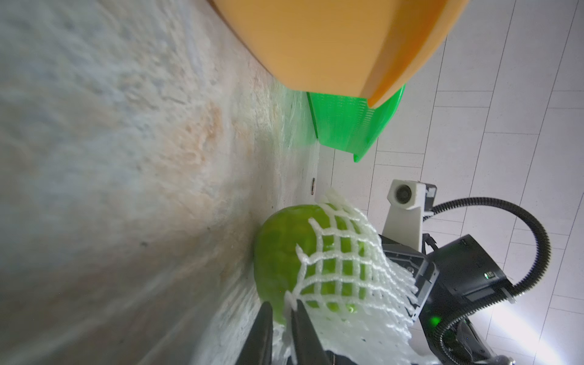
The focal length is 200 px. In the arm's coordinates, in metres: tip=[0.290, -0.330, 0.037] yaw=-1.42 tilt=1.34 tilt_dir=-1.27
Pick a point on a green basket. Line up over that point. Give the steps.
Green basket: pixel (349, 124)
Going straight down, the gripper lands at: (230, 296)
Offset right in the picture ≈ 0.246 m
Offset up in the picture ≈ 0.071 m
Picture right, in the arm's axes = (cos(yaw), sin(yaw)) = (cos(-1.42), sin(-1.42)) = (0.150, -0.989)
Picture up, in the arm's axes = (-sin(yaw), cos(yaw)) = (0.989, 0.150)
Move = offset right * picture right + offset up * picture up = 0.246 * (0.150, -0.989) + 0.071 * (0.989, 0.150) = (0.107, -0.233) m
Goal = tip + move = (0.290, -0.330) + (0.107, -0.233) = (0.397, -0.563) m
Distance to move = sqrt(0.107^2 + (-0.233)^2) = 0.256 m
Already lined up (within 0.02 m)? 0.256 >= 0.02, so no
